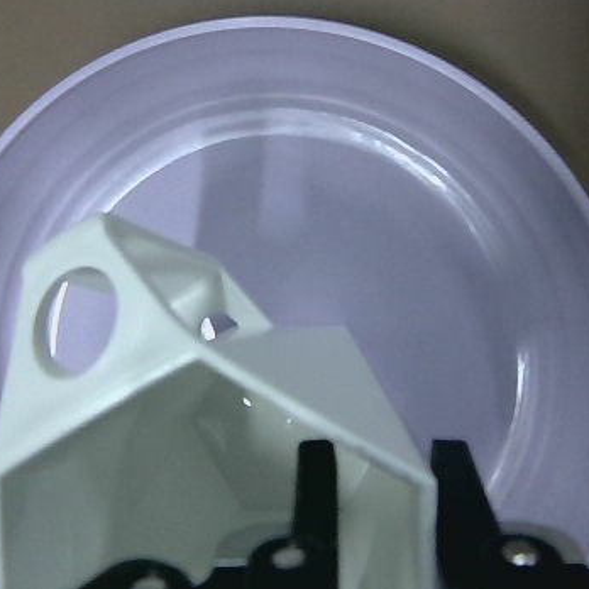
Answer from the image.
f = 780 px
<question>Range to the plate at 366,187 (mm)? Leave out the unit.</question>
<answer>227</answer>
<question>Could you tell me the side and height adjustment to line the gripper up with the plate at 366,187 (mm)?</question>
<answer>2 to the left, then 53 up</answer>
